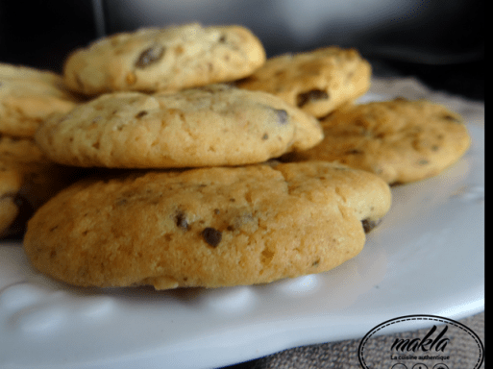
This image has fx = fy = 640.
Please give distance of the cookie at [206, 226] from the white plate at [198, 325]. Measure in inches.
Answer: approx. 0.8 inches
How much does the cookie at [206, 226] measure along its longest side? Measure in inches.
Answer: approx. 2.9 inches
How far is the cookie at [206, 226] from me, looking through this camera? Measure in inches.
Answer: approx. 5.1 inches
